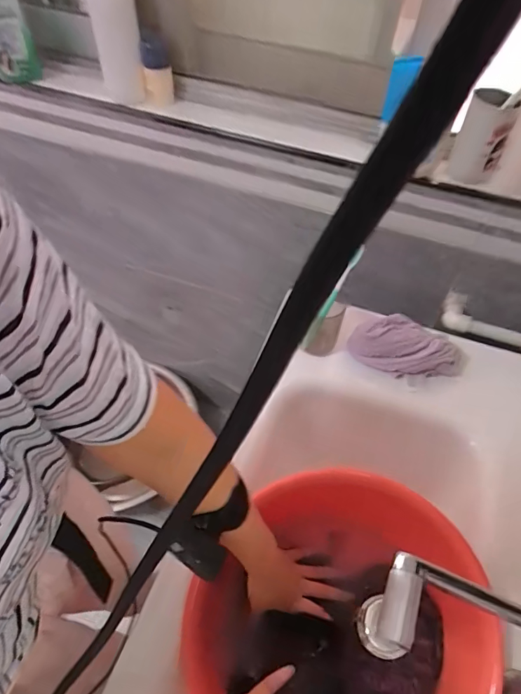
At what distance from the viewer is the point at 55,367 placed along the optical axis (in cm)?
28.3

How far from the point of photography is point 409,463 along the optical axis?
27.62 inches

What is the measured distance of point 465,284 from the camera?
38.27 inches

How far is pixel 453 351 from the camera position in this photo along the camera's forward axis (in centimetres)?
73.7

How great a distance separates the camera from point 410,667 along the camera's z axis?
1.654ft

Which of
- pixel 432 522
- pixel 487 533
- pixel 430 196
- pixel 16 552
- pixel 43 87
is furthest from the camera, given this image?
pixel 43 87

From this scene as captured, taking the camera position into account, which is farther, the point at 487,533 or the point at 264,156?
the point at 264,156

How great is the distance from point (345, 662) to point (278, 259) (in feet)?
2.80

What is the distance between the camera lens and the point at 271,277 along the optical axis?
3.814ft

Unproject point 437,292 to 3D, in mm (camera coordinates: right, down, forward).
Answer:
(406, -119, 1016)

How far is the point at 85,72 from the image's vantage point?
3.278 feet

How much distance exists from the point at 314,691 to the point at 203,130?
981mm

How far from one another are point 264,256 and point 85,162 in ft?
1.51

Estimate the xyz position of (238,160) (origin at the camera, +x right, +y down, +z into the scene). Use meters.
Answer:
(-0.041, -0.376, 0.960)

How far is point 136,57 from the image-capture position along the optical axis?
2.866ft

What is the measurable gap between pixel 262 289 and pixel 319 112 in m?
0.42

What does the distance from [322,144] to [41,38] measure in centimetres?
68.9

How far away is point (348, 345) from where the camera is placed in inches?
29.33

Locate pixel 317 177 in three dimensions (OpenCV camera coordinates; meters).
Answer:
(0.117, -0.334, 0.924)

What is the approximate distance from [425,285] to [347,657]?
77.5 cm

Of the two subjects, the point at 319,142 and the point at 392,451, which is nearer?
the point at 392,451

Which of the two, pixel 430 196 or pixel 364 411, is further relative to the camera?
pixel 430 196

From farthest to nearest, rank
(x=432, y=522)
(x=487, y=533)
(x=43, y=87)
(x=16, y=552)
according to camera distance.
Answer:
(x=43, y=87), (x=487, y=533), (x=432, y=522), (x=16, y=552)
